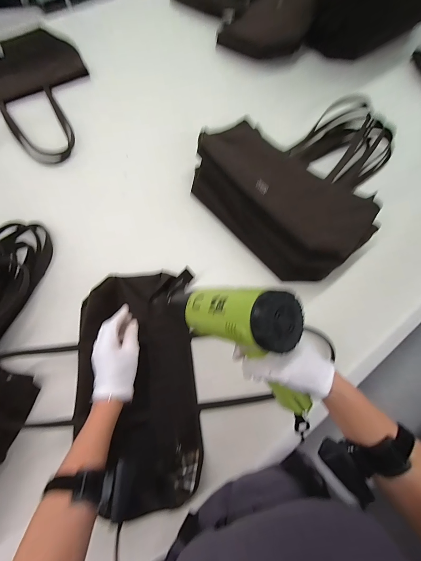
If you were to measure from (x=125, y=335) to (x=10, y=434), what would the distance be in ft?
0.822

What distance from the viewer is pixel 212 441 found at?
44.7 centimetres

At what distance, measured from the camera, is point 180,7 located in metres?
0.879

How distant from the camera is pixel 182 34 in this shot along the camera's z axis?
844 millimetres

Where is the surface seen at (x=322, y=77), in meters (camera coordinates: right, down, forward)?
(0.346, -0.628, 0.762)

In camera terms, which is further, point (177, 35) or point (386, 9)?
point (177, 35)

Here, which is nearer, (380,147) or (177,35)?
(380,147)

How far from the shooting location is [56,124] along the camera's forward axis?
2.254ft

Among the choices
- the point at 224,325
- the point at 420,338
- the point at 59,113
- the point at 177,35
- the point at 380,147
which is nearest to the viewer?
the point at 224,325

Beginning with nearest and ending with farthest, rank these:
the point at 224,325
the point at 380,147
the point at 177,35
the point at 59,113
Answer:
1. the point at 224,325
2. the point at 380,147
3. the point at 59,113
4. the point at 177,35

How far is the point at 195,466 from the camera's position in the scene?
1.373ft

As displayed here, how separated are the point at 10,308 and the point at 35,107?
600 mm

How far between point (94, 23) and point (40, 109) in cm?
42.3

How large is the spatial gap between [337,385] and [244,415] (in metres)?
0.226

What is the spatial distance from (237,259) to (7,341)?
1.617 feet

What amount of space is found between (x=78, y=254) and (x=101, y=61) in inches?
26.88

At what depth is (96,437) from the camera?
32.8 cm

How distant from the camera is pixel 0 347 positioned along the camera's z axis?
46.7 centimetres

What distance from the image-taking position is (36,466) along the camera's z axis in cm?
44.1

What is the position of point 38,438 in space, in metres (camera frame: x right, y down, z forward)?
(-0.314, 0.290, 0.450)

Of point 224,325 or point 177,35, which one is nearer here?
point 224,325

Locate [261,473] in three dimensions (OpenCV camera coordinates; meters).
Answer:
(0.082, 0.313, 0.399)

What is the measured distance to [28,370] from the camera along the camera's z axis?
0.460 meters
